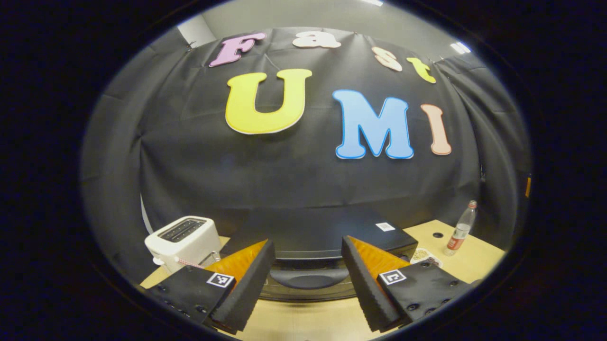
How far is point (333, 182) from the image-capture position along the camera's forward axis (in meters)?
0.529

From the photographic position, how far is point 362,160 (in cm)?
53.2

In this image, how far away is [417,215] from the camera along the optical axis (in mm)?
553

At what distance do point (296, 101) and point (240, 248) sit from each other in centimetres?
53.6

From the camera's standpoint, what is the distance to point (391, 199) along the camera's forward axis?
0.543m

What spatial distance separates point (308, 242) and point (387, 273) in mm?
205

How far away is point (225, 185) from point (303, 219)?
0.328 m

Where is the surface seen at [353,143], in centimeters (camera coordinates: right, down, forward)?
(18.1, -12.6, 52.8)

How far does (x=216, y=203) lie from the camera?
0.504m

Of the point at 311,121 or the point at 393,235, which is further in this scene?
the point at 311,121

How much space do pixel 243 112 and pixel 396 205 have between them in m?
0.742

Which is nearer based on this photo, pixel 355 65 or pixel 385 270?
pixel 385 270

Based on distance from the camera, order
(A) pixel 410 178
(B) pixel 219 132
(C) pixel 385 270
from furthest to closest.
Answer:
(A) pixel 410 178
(B) pixel 219 132
(C) pixel 385 270

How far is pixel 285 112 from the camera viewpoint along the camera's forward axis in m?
0.495

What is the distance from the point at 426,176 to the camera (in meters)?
0.547

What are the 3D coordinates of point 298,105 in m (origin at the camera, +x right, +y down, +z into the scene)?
(-0.022, -0.282, 0.499)

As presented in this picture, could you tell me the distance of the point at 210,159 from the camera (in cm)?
48.8

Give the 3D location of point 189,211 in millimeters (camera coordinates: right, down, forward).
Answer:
(-489, 185, 496)

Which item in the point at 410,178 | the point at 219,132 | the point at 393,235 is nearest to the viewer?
the point at 393,235

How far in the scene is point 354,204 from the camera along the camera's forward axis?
1.758 feet

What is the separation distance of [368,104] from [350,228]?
0.544 metres

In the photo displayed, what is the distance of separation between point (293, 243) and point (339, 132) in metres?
0.445

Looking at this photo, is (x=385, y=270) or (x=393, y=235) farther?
(x=393, y=235)
